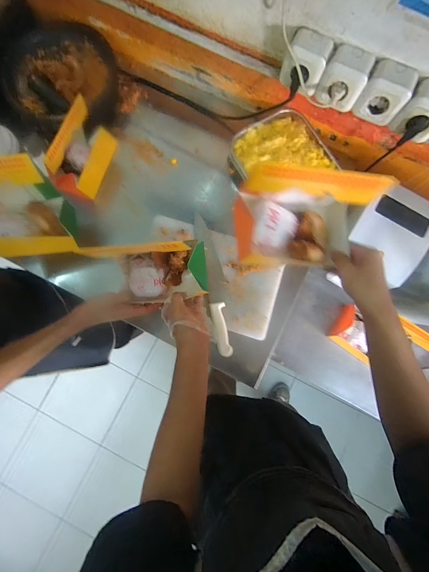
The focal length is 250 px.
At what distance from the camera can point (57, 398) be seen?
1.330 m

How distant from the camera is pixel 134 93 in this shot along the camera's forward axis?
68.0 centimetres

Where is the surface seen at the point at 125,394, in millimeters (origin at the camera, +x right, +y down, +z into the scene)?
(-482, 589, 1343)

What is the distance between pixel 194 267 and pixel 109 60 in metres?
0.614

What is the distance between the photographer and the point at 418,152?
1.865 ft

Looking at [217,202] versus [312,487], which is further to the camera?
[217,202]

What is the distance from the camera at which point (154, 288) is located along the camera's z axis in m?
0.479

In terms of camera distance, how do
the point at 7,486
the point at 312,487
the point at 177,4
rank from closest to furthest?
the point at 312,487 < the point at 177,4 < the point at 7,486

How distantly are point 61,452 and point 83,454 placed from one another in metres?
0.117

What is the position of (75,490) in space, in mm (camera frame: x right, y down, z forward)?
(-711, 1043, 1262)

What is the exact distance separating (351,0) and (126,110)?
0.533 metres

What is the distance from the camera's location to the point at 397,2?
1.250ft

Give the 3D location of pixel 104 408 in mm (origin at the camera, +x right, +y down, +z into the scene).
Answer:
(-598, 664, 1342)

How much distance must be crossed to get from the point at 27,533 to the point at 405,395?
6.055 feet

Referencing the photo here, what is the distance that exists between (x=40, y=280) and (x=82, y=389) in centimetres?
95.8

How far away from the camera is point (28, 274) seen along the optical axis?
1.966ft

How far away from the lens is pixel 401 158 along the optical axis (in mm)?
603

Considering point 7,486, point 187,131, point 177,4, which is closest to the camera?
point 177,4

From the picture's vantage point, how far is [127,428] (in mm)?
1346

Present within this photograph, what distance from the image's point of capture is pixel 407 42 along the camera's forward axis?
0.414 metres

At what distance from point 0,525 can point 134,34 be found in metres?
2.107

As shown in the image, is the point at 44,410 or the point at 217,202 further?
the point at 44,410
